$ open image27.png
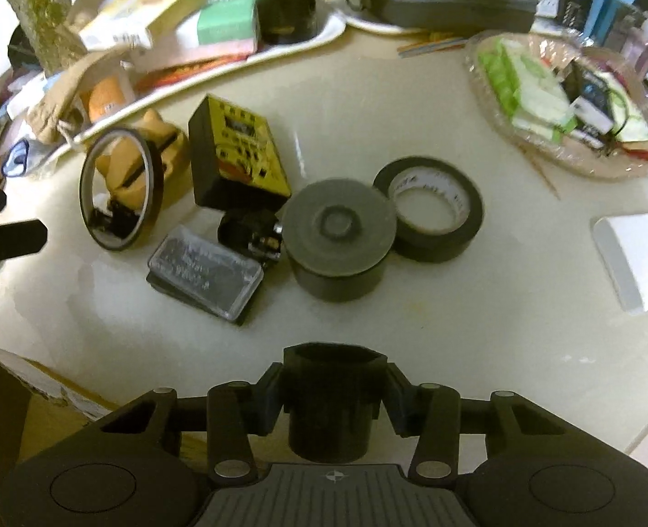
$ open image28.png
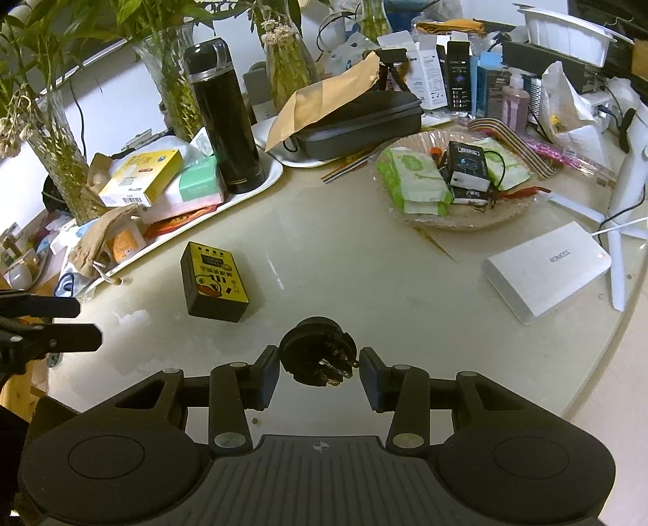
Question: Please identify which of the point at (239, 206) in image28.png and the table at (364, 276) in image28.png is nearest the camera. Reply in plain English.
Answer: Going with the table at (364, 276) in image28.png.

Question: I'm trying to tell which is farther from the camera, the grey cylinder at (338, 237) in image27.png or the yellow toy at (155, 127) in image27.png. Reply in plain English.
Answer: The yellow toy is the more distant one.

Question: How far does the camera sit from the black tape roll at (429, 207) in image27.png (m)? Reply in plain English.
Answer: It's about 0.224 m away.

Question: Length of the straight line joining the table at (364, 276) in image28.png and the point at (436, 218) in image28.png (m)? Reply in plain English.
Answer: It comes to 0.106 m.

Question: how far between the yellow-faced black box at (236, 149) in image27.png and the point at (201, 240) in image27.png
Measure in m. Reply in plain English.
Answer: About 0.058 m, straight-line.

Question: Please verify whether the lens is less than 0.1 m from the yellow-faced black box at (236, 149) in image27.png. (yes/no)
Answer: No

